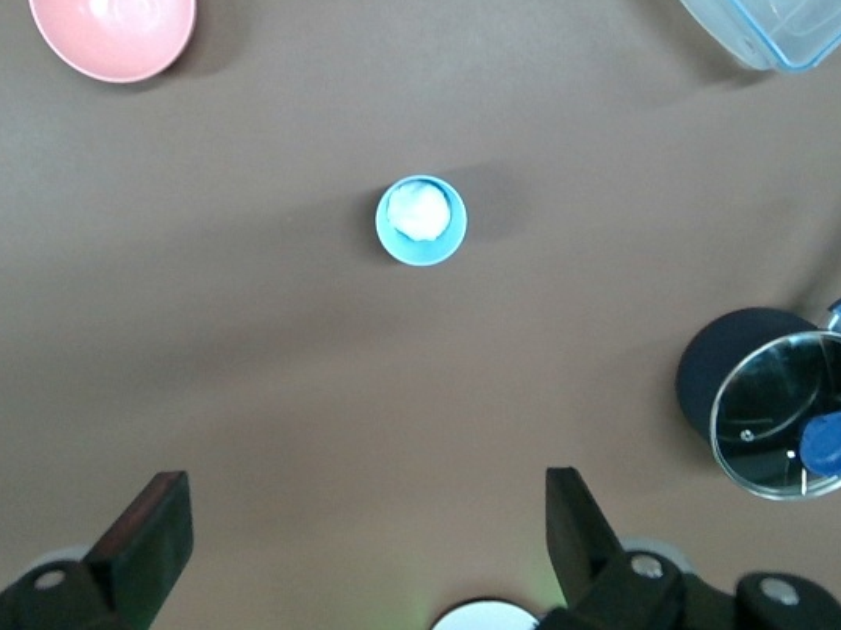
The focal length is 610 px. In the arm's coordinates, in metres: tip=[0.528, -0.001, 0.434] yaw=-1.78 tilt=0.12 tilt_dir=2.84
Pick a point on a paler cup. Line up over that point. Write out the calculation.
Paler cup: at (421, 218)
Where the gripper would land: (398, 218)
Error right in the picture ~ 0.021 m
Error up in the picture ~ 0.000 m
Picture right, in the arm's axes = (cos(yaw), sin(yaw)) = (cos(-1.78), sin(-1.78)) = (-0.208, -0.978)
Picture up, in the arm's axes = (-sin(yaw), cos(yaw)) = (0.978, -0.208)
Move = error right * picture right + error up * picture up = 0.021 * (-0.208, -0.978) + 0.000 * (0.978, -0.208) = (-0.004, -0.021) m
Goal = tip + move = (0.528, -0.001) + (-0.004, -0.021) = (0.524, -0.022) m
Length of the move = sqrt((-0.004)**2 + (-0.021)**2) = 0.021 m
Lined up before the move (within 0.02 m)? 0.021 >= 0.02, so no
